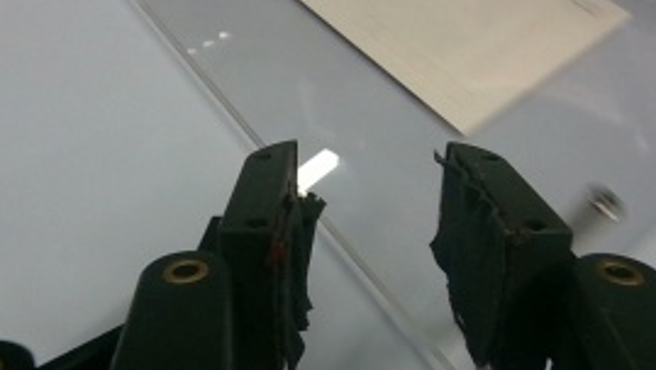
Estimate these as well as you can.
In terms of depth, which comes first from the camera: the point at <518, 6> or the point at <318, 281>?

point at <318, 281>

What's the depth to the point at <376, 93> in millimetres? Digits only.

205

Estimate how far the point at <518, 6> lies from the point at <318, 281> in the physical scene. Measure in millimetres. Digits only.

179

